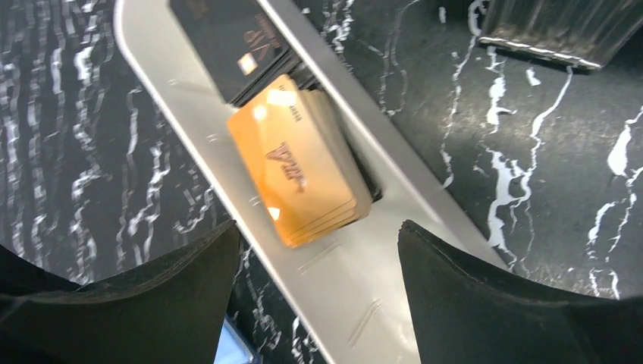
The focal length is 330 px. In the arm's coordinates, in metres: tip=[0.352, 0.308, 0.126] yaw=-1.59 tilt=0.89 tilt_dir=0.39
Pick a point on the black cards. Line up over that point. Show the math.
Black cards: at (220, 38)
Spot straight below the gripper: (343, 209)
Error right in the picture ~ -0.078 m
Error up in the picture ~ 0.106 m
Picture right, in the arm's axes = (cos(yaw), sin(yaw)) = (cos(-1.59), sin(-1.59)) = (-0.019, -1.000)
Picture up, in the arm's axes = (-sin(yaw), cos(yaw)) = (1.000, -0.019)
Move = error right * picture right + error up * picture up = -0.078 * (-0.019, -1.000) + 0.106 * (1.000, -0.019) = (0.107, 0.076) m
Goal = tip + move = (0.352, 0.308) + (0.107, 0.076) = (0.459, 0.384) m
Distance to move = sqrt(0.107**2 + 0.076**2) = 0.131 m
Already lined up (within 0.02 m)? 0.131 >= 0.02, so no
